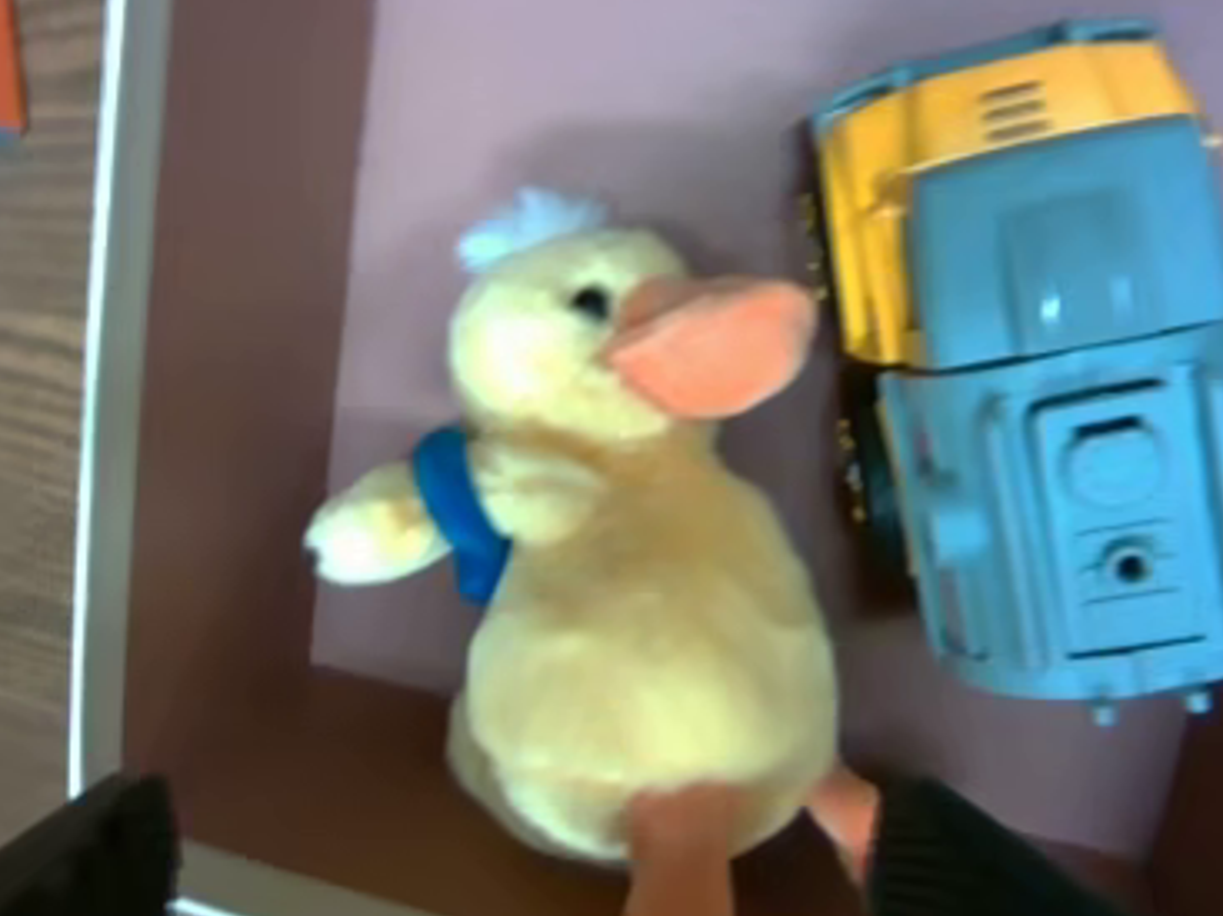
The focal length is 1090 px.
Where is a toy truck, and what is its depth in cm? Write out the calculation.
Location: (1071, 477)
Edges: (968, 49), (1125, 697)
Size in the image = sqrt((1125 - 968)^2 + (697 - 49)^2) = 667 px
Actual size ≈ 9.9 cm
Distance from the camera = focal length * actual size / size in the image = 1090 * 9.9 / 667 = 16.2 cm
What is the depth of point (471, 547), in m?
0.188
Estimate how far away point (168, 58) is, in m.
0.159
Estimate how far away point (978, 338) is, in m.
0.151
